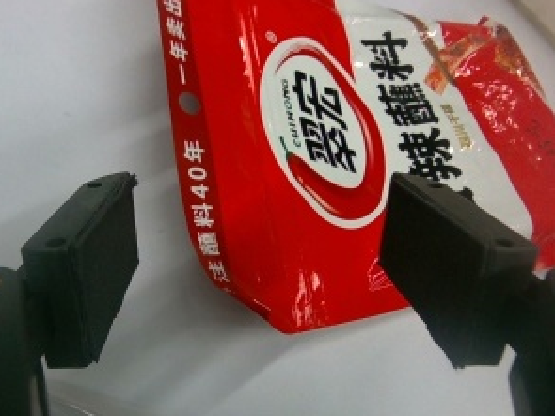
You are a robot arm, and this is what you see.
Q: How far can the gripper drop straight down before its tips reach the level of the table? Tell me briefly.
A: The tips are 1.8 inches up.
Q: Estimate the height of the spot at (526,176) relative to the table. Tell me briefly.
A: Its height is 0.7 inches.
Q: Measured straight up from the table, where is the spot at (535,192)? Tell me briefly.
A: It's 0.7 inches up.
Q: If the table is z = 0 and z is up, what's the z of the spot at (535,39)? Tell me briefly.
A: It's 0.0 inches up.
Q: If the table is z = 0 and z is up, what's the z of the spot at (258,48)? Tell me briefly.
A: It's 0.7 inches up.
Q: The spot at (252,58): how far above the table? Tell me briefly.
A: It's 0.7 inches up.
